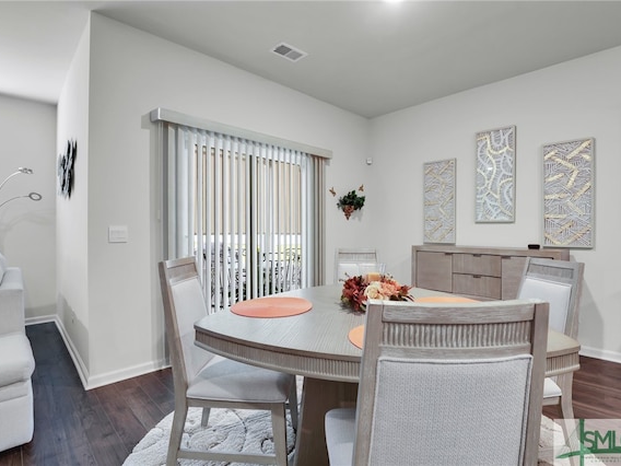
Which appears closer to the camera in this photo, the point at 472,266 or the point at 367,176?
the point at 472,266

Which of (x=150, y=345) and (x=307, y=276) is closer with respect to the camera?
(x=150, y=345)

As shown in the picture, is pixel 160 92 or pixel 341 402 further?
pixel 160 92

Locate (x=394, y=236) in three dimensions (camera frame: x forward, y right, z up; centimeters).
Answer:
(442, 112, -5)

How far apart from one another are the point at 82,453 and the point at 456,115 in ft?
14.2

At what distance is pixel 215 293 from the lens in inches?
119

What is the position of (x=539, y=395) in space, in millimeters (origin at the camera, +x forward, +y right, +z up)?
(756, 526, -372)

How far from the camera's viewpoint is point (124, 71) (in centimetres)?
257

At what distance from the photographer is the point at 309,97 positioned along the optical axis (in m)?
3.98

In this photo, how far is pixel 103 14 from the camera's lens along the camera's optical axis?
247 cm

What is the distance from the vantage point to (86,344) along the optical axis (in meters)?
2.45

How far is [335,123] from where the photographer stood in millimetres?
4292

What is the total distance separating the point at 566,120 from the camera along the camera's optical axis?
310 cm

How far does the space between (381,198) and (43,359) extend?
402 centimetres

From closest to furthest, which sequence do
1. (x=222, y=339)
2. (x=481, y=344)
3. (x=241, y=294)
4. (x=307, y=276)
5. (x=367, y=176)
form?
1. (x=481, y=344)
2. (x=222, y=339)
3. (x=241, y=294)
4. (x=307, y=276)
5. (x=367, y=176)

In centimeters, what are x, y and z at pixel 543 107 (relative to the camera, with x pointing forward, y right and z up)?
(323, 229, 123)

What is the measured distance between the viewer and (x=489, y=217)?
3558 millimetres

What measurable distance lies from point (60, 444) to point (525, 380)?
2194 mm

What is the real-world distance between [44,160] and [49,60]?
5.00 ft

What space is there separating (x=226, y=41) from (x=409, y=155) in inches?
100

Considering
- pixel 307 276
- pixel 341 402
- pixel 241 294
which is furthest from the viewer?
pixel 307 276

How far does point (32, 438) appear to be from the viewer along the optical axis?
1791 millimetres

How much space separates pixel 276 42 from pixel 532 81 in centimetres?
257
